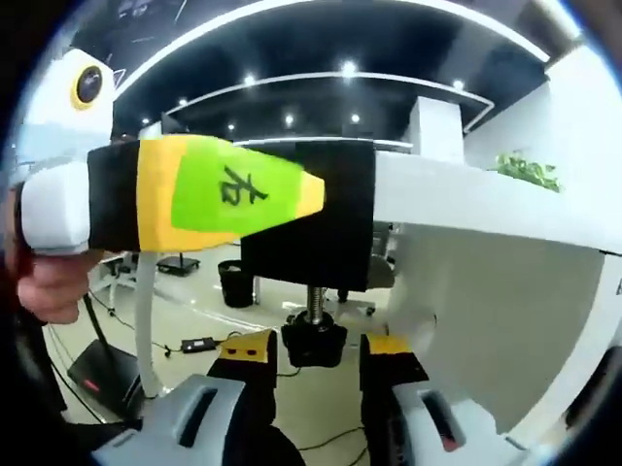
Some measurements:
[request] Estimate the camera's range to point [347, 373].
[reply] 0.78 metres.
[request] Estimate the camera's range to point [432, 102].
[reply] 2.42 metres.
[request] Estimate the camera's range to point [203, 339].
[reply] 0.85 metres.
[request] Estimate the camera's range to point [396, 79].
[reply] 2.26 metres.
